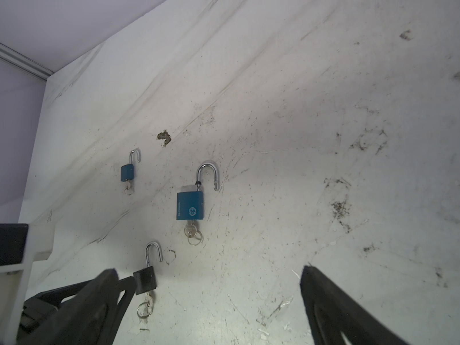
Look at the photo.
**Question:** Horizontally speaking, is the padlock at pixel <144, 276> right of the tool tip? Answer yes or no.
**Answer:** no

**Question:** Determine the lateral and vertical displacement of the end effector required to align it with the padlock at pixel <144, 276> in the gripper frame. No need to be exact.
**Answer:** The in-plane displacement from the gripper axis to the padlock at pixel <144, 276> amounts to 0.09 m left and 0.16 m down.

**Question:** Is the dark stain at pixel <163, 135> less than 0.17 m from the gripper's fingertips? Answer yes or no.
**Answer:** no

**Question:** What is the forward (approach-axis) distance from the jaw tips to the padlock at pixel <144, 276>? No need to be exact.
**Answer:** In the gripper's forward direction, the gap from the tips to the padlock at pixel <144, 276> measures 0.12 m.

